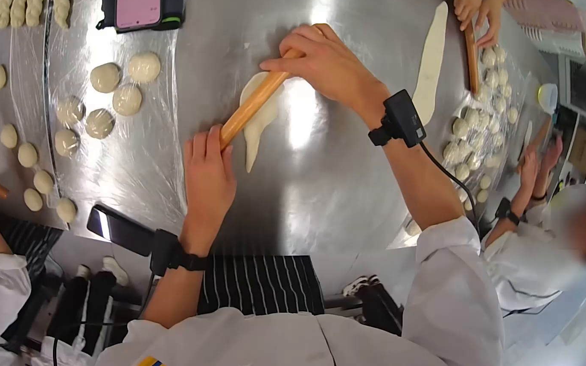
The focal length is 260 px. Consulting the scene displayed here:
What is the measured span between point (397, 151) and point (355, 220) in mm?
327

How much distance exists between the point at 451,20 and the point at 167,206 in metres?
0.773

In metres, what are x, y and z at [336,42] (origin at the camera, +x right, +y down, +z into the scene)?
(0.071, -0.206, 0.346)

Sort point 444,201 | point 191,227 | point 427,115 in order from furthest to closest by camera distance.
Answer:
point 427,115, point 191,227, point 444,201

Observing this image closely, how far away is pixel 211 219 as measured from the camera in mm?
387

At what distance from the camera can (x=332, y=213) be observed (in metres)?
0.621

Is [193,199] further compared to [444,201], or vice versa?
[193,199]

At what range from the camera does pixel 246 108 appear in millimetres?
395

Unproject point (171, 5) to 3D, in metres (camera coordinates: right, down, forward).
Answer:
(-0.173, -0.261, 0.289)

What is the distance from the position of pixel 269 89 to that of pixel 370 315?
203.9cm

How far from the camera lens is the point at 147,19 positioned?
0.924 feet

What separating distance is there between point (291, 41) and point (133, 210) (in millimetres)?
439

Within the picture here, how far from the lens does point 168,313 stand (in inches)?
13.05

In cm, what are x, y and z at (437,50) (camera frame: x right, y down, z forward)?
(33.6, -28.0, 46.6)

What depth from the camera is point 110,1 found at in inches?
9.79

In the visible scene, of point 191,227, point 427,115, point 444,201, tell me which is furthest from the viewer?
point 427,115

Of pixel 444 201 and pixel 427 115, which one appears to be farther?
pixel 427 115

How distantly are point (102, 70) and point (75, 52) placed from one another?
0.084 metres

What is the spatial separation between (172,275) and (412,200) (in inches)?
15.14

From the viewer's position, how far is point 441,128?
594mm

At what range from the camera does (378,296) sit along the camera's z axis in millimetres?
1977

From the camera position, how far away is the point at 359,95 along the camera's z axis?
35.4cm
